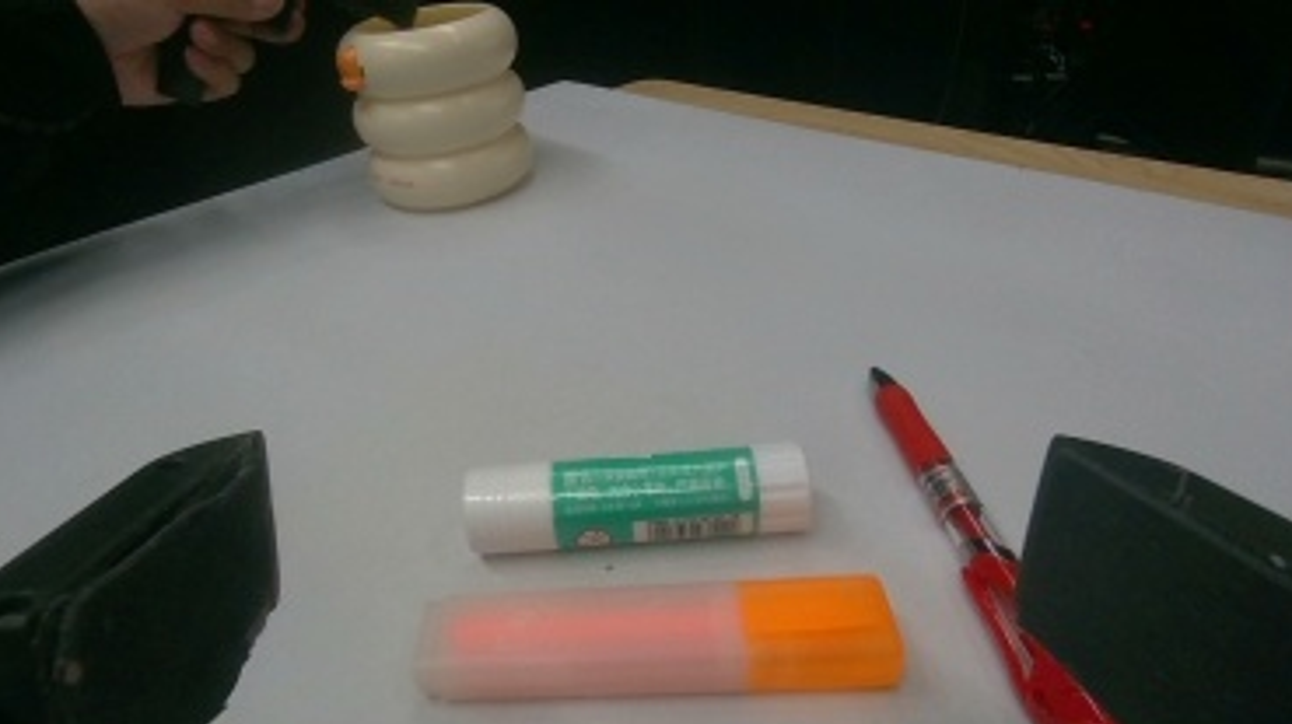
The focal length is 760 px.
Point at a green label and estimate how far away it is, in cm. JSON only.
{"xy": [677, 498], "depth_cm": 20.8}
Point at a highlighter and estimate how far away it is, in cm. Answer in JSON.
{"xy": [796, 634], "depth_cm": 17.4}
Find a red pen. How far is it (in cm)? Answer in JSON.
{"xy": [1069, 718], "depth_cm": 15.9}
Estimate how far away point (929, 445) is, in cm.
22.7
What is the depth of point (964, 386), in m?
0.263
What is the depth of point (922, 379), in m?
0.268
